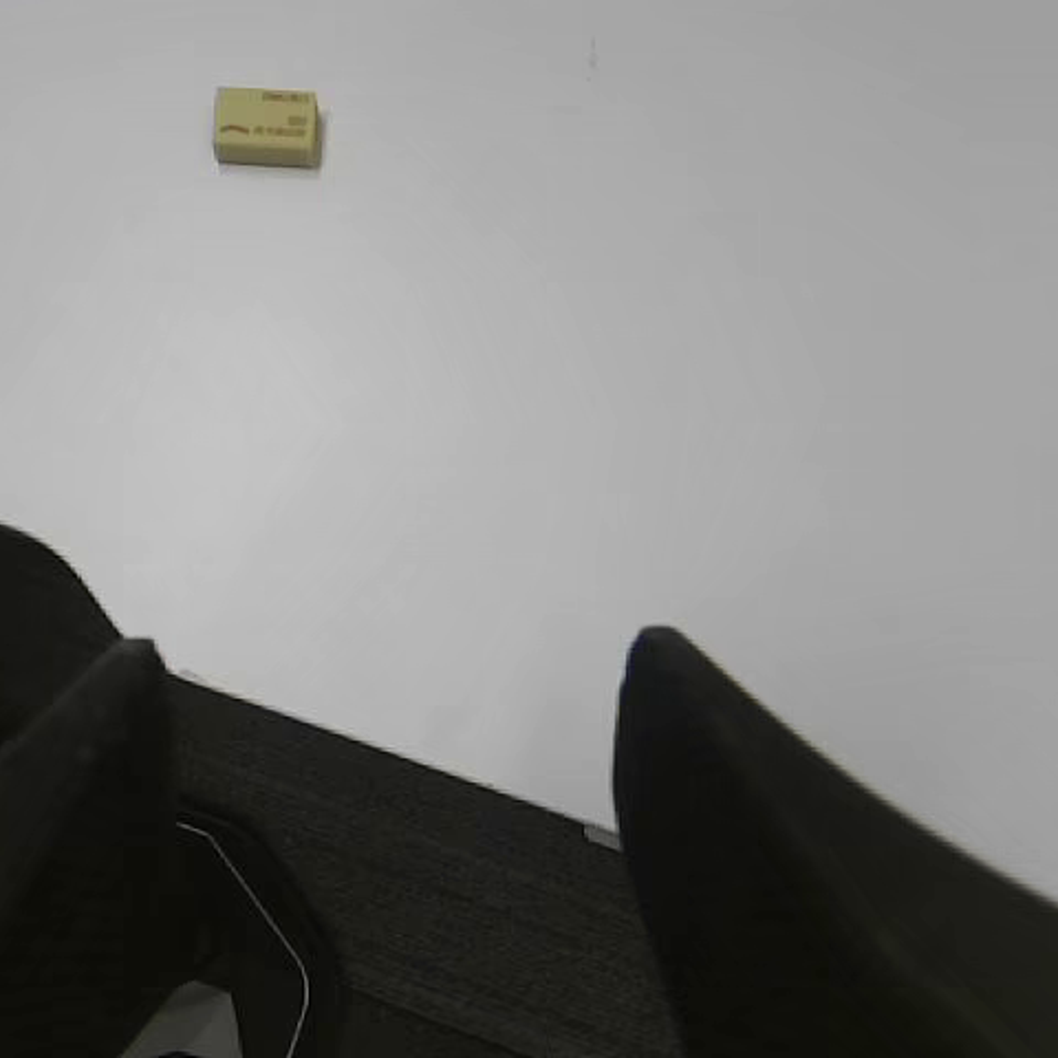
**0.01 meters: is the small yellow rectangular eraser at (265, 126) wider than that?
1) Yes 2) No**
1

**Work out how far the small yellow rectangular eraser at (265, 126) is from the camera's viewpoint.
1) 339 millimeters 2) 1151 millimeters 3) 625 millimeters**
1

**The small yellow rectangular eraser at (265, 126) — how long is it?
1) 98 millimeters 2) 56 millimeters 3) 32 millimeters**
3

